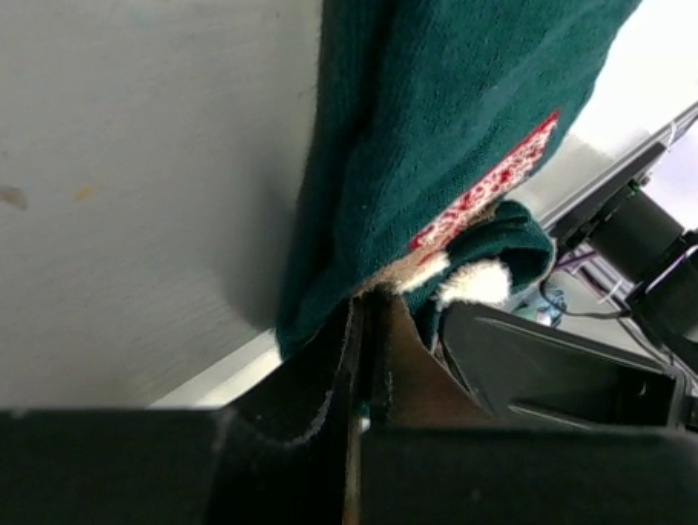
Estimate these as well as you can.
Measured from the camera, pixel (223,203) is nine centimetres away.
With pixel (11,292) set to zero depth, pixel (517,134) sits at six centimetres.
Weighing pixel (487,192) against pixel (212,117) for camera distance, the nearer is pixel (212,117).
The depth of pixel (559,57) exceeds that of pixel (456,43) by four centimetres.
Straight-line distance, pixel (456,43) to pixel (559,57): five centimetres.
